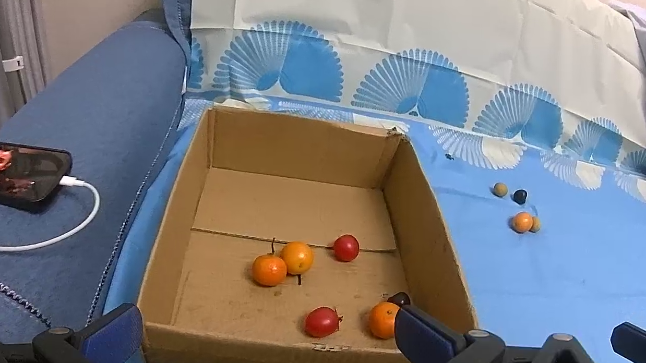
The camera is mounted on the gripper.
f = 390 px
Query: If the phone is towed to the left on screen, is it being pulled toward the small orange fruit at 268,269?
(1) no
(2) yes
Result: 1
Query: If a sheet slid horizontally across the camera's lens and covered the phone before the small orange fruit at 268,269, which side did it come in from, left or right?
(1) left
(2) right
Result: 1
